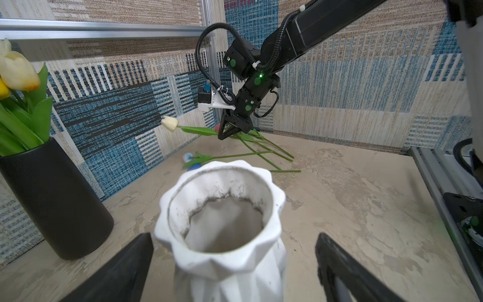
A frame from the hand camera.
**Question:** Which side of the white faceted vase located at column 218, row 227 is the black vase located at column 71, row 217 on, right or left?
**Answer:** left

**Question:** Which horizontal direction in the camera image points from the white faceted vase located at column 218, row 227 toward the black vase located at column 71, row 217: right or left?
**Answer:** left

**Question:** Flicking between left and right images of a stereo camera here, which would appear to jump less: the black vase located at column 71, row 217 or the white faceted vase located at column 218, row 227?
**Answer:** the black vase

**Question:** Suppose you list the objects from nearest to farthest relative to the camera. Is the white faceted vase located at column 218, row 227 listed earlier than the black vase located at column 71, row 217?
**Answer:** yes

